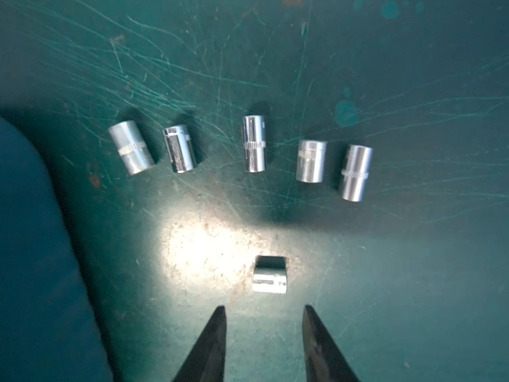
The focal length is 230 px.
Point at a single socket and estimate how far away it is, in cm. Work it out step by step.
Location: (269, 275)
Endpoints: (253, 273), (287, 275)
Apparent size = sqrt((287 - 253)^2 + (275 - 273)^2) = 34 px
Actual size ≈ 1.9 cm
Depth = focal length * actual size / apparent size = 230 * 1.9 / 34 = 12.9 cm
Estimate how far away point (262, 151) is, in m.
0.112
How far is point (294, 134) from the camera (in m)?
0.119
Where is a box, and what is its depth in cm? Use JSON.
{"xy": [3, 230], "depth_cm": 9.2}
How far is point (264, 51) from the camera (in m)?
0.110
